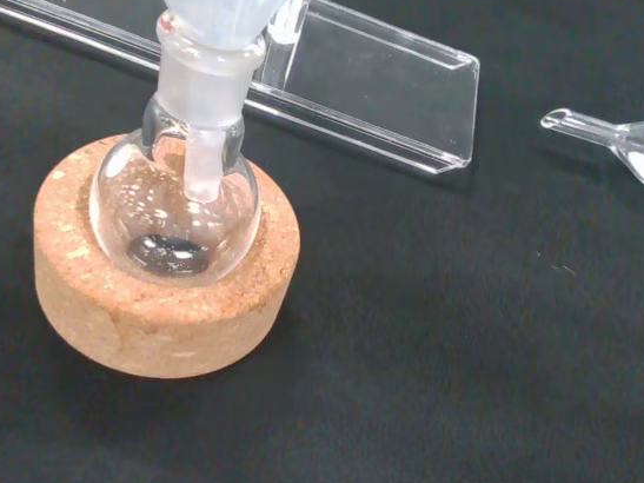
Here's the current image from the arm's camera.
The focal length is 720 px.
**Looking at this photo, is the flask at (176, 210) or pixel (356, 94) farther from where the picture was taken?**
Pixel (356, 94).

**Has pixel (259, 444) got more than 40 centimeters of space between it and the camera? Answer yes or no.**
No.

**Is the gap between the camera and pixel (130, 183) smaller than 50 centimeters? Answer yes or no.**
Yes.

**I want the depth gap: how far behind pixel (131, 295) is pixel (236, 370)? (in cm)**
~2.9 centimeters.

**From this vantage point, how far off is pixel (303, 369)? (in cm)**
~22.9 centimeters.

**does pixel (578, 336) exceed 10 centimeters in distance from the camera
Answer yes or no.**
Yes.

**How far apart, point to point, are the flask at (176, 210) and pixel (578, 336)? (in cm)**
~16.5 centimeters.

